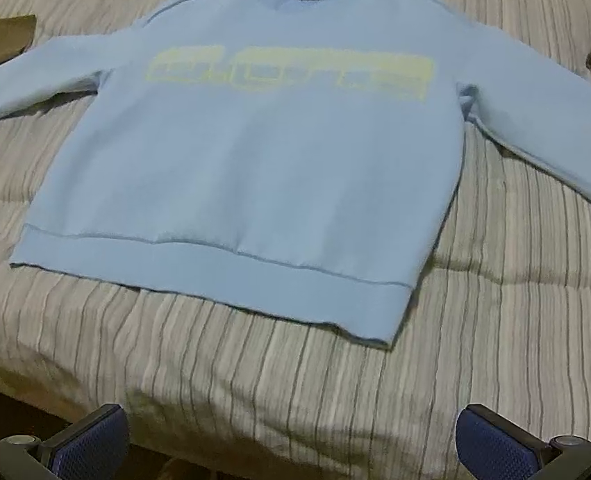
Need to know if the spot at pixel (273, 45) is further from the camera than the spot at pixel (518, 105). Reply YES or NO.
YES

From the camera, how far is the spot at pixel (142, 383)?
Around 40.7 centimetres

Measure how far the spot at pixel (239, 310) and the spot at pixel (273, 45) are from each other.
Around 35.3 centimetres

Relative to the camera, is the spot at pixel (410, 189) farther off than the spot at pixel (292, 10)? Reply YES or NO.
NO

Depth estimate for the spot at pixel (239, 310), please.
Around 42.9 centimetres

